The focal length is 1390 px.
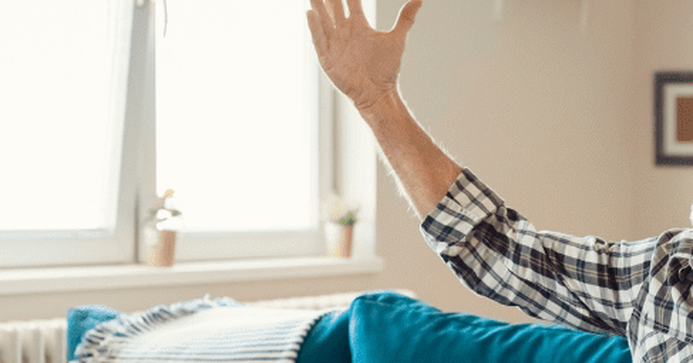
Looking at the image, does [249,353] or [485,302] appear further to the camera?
[485,302]

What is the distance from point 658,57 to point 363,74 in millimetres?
3566

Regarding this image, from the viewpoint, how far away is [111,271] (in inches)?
130

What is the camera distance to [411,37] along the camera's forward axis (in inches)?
164

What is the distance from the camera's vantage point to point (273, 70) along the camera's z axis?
398cm

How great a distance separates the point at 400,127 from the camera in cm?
180

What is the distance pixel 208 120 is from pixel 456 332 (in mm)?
1868

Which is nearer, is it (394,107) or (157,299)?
(394,107)

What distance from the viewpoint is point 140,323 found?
2407 millimetres

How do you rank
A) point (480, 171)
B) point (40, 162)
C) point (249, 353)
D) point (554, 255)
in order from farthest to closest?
point (480, 171)
point (40, 162)
point (249, 353)
point (554, 255)

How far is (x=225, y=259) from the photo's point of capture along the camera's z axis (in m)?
3.75

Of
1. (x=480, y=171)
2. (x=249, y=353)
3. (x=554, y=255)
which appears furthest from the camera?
(x=480, y=171)

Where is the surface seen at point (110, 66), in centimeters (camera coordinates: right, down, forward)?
(-58, -28, 352)

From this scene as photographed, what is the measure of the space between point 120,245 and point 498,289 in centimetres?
191

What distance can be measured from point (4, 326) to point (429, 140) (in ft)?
4.67

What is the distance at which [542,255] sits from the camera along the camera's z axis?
5.65 ft

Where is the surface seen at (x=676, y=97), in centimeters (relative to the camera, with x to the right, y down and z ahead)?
(122, -31, 510)

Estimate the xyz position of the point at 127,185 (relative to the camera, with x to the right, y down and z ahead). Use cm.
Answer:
(-54, 1, 354)

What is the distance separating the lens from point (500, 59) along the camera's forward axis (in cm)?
453

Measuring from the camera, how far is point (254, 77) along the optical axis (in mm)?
3913

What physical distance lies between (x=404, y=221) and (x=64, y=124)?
1.12m

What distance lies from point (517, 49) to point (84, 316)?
7.99 ft

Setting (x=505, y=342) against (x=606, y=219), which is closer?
(x=505, y=342)
